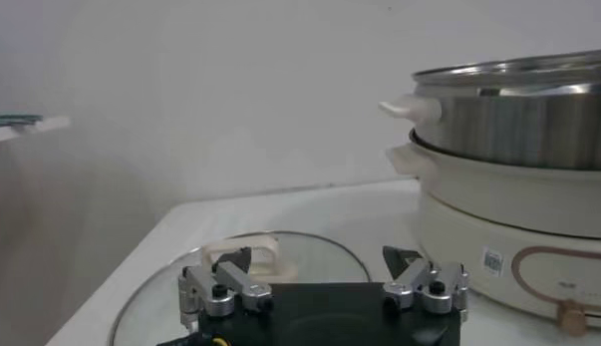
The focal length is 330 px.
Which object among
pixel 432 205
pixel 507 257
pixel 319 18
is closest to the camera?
pixel 507 257

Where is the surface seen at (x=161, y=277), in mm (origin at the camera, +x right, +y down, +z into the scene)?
(-182, 137, 427)

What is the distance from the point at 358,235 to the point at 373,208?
0.094 meters

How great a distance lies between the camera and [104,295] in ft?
1.334

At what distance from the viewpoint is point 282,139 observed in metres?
0.652

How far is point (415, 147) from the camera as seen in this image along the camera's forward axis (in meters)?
0.360

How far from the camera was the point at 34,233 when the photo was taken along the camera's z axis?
2.340 feet

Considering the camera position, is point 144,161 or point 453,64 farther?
point 144,161

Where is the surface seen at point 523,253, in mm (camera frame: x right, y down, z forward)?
(192, 69, 278)

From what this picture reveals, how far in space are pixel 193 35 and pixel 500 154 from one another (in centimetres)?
53.8

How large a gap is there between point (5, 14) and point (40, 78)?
0.369 ft

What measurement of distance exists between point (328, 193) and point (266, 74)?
0.841ft

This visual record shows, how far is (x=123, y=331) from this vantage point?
340mm

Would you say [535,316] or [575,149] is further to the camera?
[535,316]

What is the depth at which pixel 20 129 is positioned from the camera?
0.440 m

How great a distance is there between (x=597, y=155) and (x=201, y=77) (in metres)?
0.578

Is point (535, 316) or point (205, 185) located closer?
point (535, 316)

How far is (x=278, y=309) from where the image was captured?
158 mm

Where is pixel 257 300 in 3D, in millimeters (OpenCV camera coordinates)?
(-20, 61, 156)

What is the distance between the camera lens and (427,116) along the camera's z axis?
31.7cm

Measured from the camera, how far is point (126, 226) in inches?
27.90

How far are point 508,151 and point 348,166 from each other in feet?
1.348

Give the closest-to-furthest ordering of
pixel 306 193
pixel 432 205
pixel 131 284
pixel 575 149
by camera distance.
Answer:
1. pixel 575 149
2. pixel 432 205
3. pixel 131 284
4. pixel 306 193
